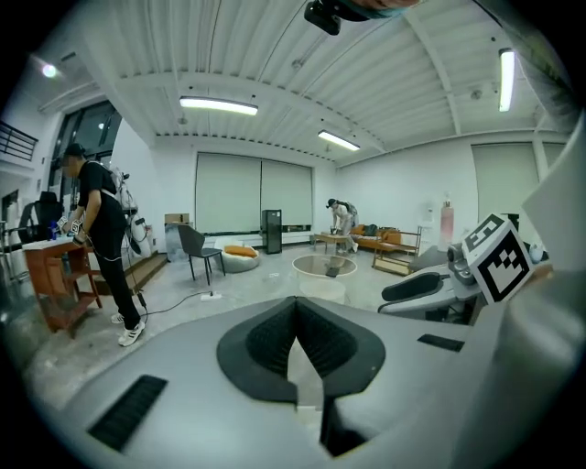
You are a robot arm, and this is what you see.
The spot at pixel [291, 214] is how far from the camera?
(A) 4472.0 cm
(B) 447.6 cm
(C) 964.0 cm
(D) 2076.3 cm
B
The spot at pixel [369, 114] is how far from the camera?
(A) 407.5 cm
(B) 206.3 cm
B
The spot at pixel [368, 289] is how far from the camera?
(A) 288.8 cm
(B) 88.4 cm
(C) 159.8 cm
C
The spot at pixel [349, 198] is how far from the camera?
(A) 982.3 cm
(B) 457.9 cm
B
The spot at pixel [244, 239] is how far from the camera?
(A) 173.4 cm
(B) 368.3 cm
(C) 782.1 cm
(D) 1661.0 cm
B
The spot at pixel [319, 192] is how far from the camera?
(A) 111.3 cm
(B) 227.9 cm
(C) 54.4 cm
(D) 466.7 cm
D
